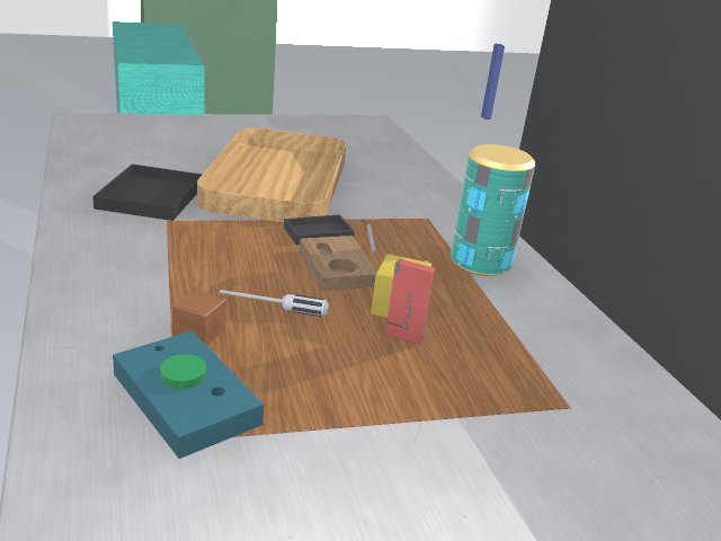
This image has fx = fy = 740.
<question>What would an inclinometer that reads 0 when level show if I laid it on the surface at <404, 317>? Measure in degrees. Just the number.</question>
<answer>90</answer>
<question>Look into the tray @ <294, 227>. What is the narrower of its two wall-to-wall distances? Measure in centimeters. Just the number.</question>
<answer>3.7</answer>
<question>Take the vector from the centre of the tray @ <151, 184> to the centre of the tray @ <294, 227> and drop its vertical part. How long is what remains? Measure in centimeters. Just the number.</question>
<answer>20.3</answer>
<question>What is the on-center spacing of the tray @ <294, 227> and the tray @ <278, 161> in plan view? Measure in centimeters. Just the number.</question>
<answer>15.5</answer>
